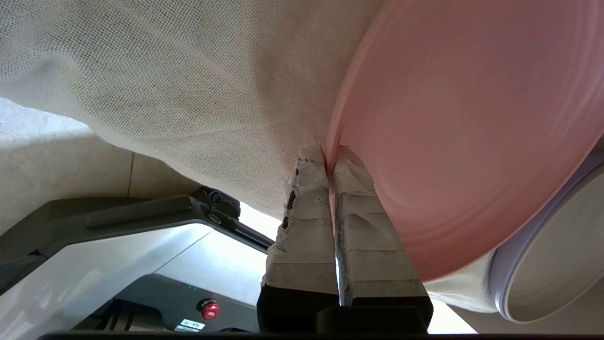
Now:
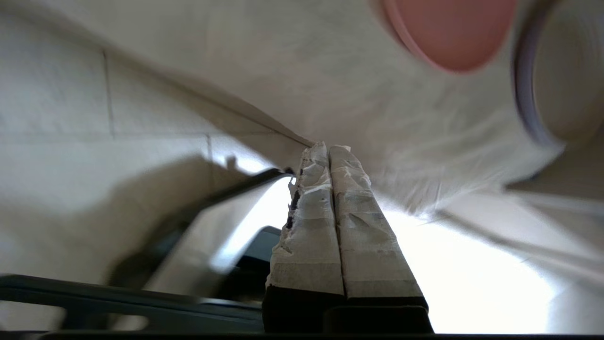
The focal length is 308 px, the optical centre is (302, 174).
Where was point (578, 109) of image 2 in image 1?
[560, 272]
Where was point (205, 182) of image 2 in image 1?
[125, 168]
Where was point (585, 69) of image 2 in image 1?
[592, 229]
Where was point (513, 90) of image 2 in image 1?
[490, 256]
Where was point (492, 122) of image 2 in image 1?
[450, 279]
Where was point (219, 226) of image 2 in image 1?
[88, 269]
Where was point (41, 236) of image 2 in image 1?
out of view
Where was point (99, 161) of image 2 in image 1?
out of view
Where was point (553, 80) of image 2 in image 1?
[547, 239]
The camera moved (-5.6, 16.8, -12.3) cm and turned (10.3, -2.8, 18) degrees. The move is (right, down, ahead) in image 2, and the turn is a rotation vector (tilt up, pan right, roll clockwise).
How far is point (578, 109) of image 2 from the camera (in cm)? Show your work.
Same point in image 1: (560, 272)
Lens distortion: small
Corrected for the turn = (560, 272) rotated by (-10.3, 2.8, -18) degrees = (630, 243)
Shift in y = 243 - 109 = 134 px
Pixels from centre = 243 - 174 = 69 px
Depth = (focal length * move down - pixels from centre * move ahead) / shift = (308 * 16.8 - 69 * (-12.3)) / 134 = (5174.4 - (-848.7)) / 134 = 6023.1 / 134 = 44.9 cm
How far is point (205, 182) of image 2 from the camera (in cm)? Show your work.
Same point in image 1: (125, 168)
Lens distortion: small
Corrected for the turn = (125, 168) rotated by (-10.3, 2.8, -18) degrees = (155, 276)
Shift in y = 276 - 182 = 94 px
Pixels from centre = 276 - 174 = 102 px
Depth = (focal length * move down - pixels from centre * move ahead) / shift = (308 * 16.8 - 102 * (-12.3)) / 94 = (5174.4 - (-1254.6)) / 94 = 6429 / 94 = 68.4 cm
